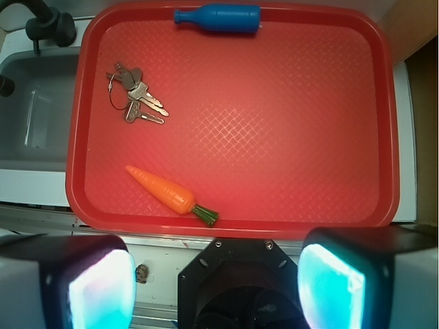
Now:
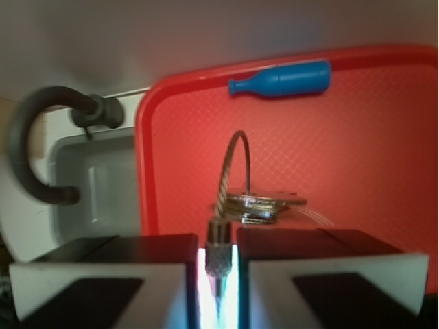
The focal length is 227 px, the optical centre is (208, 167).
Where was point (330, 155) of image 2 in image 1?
[253, 87]
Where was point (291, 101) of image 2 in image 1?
[227, 39]
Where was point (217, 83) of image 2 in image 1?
[165, 15]
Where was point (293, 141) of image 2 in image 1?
[223, 72]
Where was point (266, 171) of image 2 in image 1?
[196, 94]
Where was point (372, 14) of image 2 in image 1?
out of view
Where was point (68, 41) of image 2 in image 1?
out of view
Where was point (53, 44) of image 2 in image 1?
out of view
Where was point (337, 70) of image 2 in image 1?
[269, 21]
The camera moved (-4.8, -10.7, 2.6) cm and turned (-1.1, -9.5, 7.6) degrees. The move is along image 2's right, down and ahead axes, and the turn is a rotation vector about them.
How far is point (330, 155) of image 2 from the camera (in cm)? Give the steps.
Same point in image 1: (253, 87)
Lens distortion: small
Without the rotation = (253, 87) rotated by (1.1, 9.5, -7.6) degrees = (282, 70)
Parallax in y = 70 - 155 = -85 px
Pixels from centre = 70 - 167 = -97 px
Depth = (focal length · move down - pixels from centre · move ahead) / parallax = (227 · (-10.7) - (-97) · 2.6) / (-85) = (-2428.9 - (-252.2)) / (-85) = -2176.7 / (-85) = 25.6 cm
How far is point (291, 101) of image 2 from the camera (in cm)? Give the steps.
Same point in image 1: (227, 39)
Lens distortion: small
Without the rotation = (227, 39) rotated by (1.1, 9.5, -7.6) degrees = (248, 26)
Parallax in y = 26 - 101 = -75 px
Pixels from centre = 26 - 167 = -141 px
Depth = (focal length · move down - pixels from centre · move ahead) / parallax = (227 · (-10.7) - (-141) · 2.6) / (-75) = (-2428.9 - (-366.6)) / (-75) = -2062.3 / (-75) = 27.5 cm
